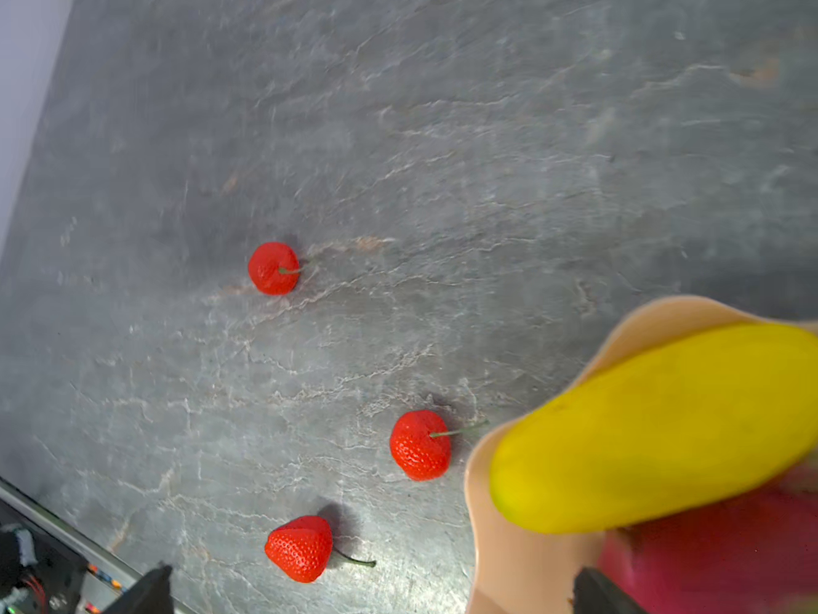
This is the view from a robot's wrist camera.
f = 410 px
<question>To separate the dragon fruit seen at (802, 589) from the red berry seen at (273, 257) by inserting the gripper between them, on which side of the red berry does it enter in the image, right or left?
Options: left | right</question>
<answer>right</answer>
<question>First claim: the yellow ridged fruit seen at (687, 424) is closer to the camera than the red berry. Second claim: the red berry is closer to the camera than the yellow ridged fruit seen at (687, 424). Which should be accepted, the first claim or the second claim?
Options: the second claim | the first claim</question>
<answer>the first claim</answer>
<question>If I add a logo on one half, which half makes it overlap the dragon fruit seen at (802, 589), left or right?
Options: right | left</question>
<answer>right</answer>
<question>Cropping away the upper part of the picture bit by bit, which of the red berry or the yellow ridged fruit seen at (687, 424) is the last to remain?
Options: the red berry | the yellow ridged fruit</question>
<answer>the yellow ridged fruit</answer>
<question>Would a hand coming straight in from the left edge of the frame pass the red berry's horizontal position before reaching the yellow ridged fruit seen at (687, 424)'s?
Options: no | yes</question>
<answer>yes</answer>
